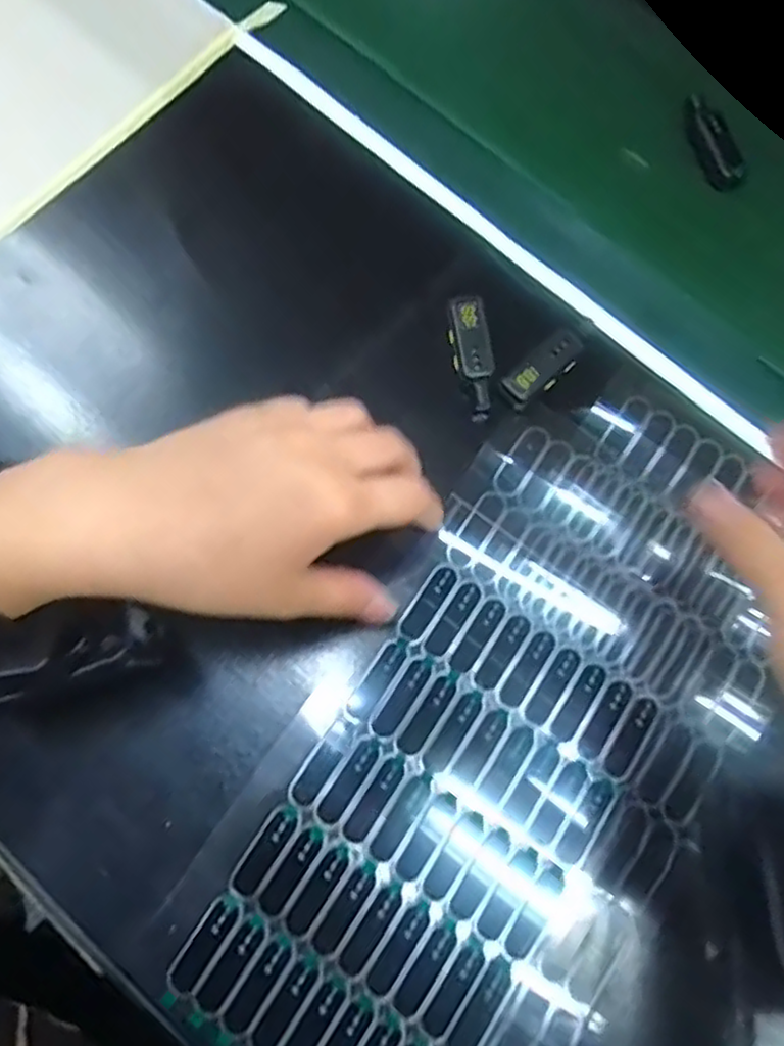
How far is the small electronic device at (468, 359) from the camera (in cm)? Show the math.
Endpoints: (461, 296), (484, 421)
Real size ≈ 6.2 cm
Size in the image = √((484 - 461)² + (421 - 296)²) = 127 px
Focal length ≈ 720 px
Depth = focal length · real size / size in the image = 720 · 6.2 / 127 = 35.1 cm
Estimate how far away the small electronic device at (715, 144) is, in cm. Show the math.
Endpoints: (689, 96), (736, 190)
Real size ≈ 5.9 cm
Size in the image = √((736 - 689)² + (190 - 96)²) = 105 px
Depth = focal length · real size / size in the image = 720 · 5.9 / 105 = 40.5 cm
